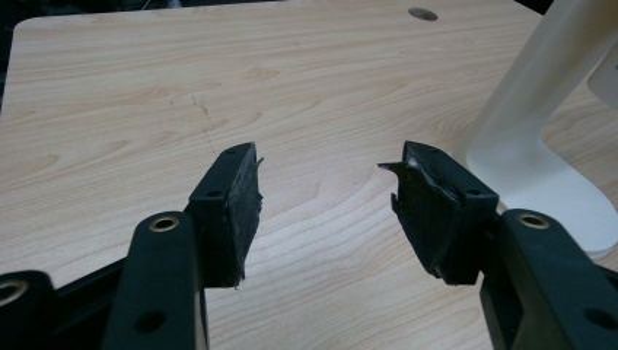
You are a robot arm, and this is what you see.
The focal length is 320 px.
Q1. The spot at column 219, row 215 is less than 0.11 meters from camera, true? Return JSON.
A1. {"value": true}

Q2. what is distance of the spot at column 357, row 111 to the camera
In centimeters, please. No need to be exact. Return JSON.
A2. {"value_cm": 33}

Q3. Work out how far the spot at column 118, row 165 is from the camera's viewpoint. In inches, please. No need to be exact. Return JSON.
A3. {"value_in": 10}

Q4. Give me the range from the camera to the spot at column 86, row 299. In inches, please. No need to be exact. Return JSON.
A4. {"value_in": 3}

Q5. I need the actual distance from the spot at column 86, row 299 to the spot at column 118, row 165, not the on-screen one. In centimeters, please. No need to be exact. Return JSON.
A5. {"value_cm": 21}

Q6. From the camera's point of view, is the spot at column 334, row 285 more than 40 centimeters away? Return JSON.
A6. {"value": false}

